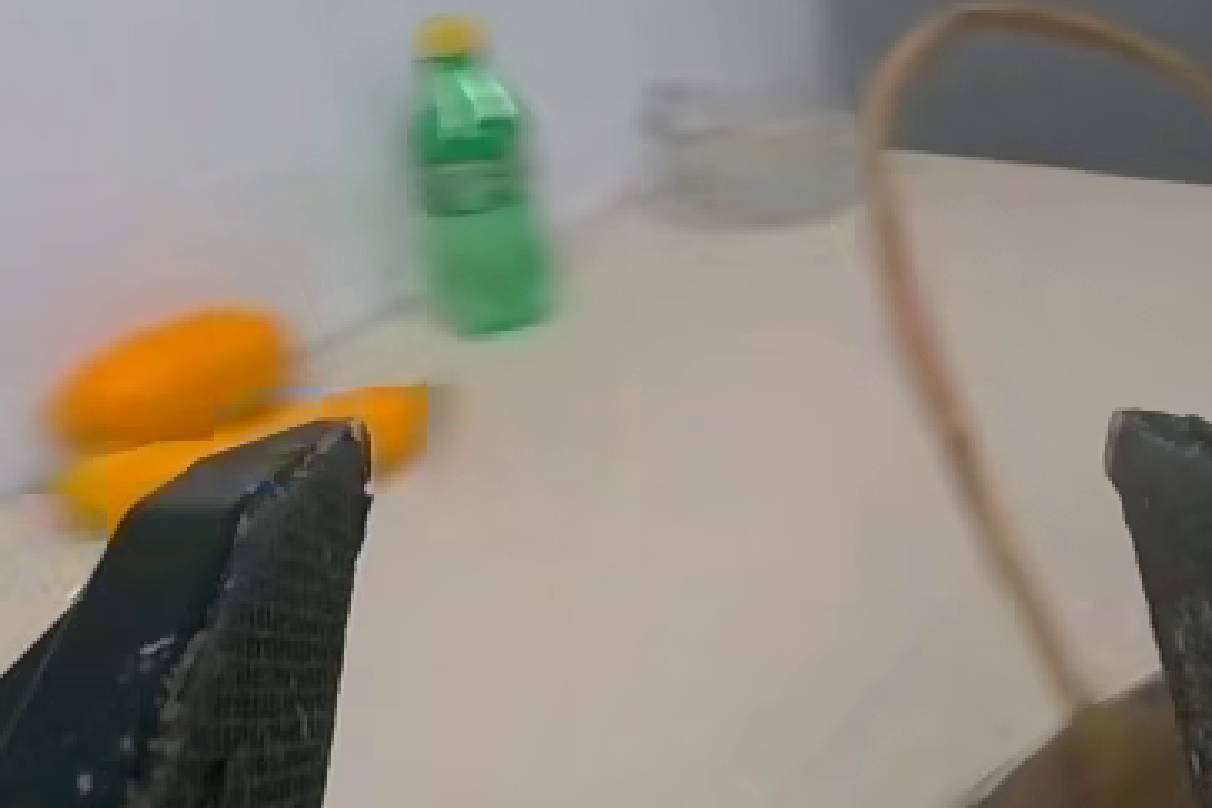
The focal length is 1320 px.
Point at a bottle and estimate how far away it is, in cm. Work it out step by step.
Position in the image: (489, 265)
Edge pixels: (456, 19), (496, 333)
Span in pixels = sqrt((496 - 456)**2 + (333 - 19)**2) = 317 px
Real span ~ 16.3 cm
Distance from the camera = focal length * real span / span in pixels = 1320 * 16.3 / 317 = 67.9 cm
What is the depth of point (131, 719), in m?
0.063
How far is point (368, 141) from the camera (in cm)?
70.3
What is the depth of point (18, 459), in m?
0.589
